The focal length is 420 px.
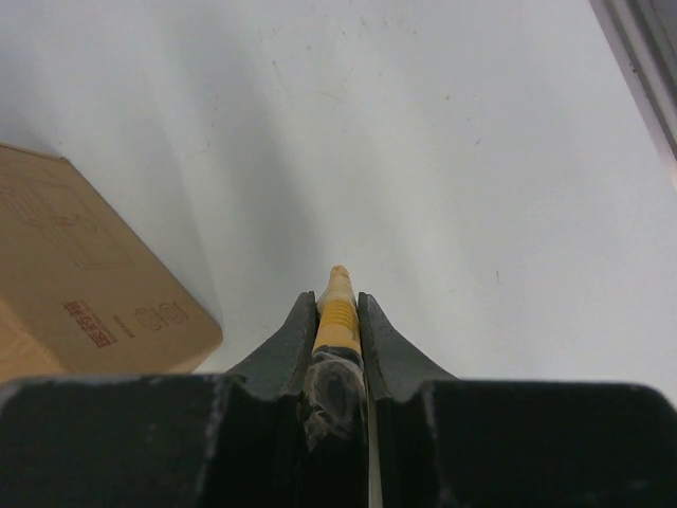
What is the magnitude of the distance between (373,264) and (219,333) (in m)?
0.16

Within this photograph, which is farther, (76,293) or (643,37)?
(643,37)

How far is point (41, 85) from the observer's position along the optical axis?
0.43 metres

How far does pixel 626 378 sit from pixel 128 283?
447mm

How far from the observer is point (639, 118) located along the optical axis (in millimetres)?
373

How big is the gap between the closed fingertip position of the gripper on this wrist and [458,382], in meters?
0.12

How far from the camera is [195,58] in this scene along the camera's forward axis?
0.41m

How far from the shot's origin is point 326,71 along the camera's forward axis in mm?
402

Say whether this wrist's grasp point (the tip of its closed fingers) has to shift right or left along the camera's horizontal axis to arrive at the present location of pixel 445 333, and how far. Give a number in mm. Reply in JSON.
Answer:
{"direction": "right", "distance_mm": 100}

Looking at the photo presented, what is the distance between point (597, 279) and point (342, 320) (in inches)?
13.81

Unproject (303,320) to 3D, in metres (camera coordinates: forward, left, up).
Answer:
(0.116, 0.010, -0.018)

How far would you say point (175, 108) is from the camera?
416mm

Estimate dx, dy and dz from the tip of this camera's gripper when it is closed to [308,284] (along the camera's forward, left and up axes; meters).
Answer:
(0.252, 0.029, -0.010)

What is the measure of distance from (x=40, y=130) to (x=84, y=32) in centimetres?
11.2

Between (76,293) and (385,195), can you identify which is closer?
(76,293)

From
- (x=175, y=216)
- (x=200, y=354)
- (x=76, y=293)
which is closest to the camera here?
(x=76, y=293)

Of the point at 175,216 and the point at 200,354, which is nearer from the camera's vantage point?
the point at 200,354

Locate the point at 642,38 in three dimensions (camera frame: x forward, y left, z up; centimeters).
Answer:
(38.1, -28.3, 20.3)

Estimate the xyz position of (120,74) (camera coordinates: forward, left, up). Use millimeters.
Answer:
(423, 226, 186)

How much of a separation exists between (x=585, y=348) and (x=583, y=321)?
0.03m

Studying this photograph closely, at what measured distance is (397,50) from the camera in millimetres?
395

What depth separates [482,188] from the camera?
1.264ft

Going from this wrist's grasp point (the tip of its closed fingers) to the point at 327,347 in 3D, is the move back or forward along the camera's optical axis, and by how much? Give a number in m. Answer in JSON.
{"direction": "back", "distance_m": 0.055}

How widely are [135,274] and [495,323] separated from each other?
1.075 feet

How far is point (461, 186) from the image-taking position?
0.39 m

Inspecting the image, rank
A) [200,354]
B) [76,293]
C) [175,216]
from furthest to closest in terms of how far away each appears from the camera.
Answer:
1. [175,216]
2. [200,354]
3. [76,293]

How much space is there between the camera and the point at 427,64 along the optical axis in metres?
0.39
